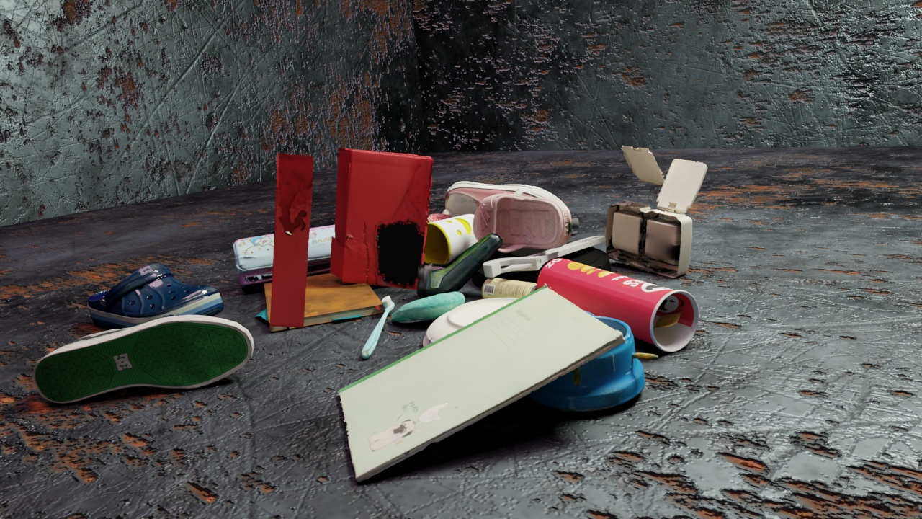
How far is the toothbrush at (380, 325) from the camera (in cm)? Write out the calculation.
Edge pixels: (390, 296), (365, 360)
Real size across the line of sight: about 9.0 cm
Size in the image = sqrt((390 - 365)^2 + (360 - 296)^2) = 69 px
Focal length: about 660 px
Depth = focal length * real size / size in the image = 660 * 9.0 / 69 = 86.1 cm
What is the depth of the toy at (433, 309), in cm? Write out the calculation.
Edge pixels: (391, 318), (465, 299)
Real size across the line of sight: about 10.4 cm
Size in the image = sqrt((465 - 391)^2 + (318 - 299)^2) = 76 px
Depth = focal length * real size / size in the image = 660 * 10.4 / 76 = 90.3 cm
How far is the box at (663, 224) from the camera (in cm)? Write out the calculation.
Edge pixels: (676, 158), (650, 273)
Real size across the line of sight: about 18.4 cm
Size in the image = sqrt((676 - 650)^2 + (273 - 158)^2) = 118 px
Depth = focal length * real size / size in the image = 660 * 18.4 / 118 = 102.9 cm
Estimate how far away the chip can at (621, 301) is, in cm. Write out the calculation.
Edge pixels: (546, 263), (694, 334)
Real size across the line of sight: about 20.3 cm
Size in the image = sqrt((694 - 546)^2 + (334 - 263)^2) = 164 px
Depth = focal length * real size / size in the image = 660 * 20.3 / 164 = 81.7 cm
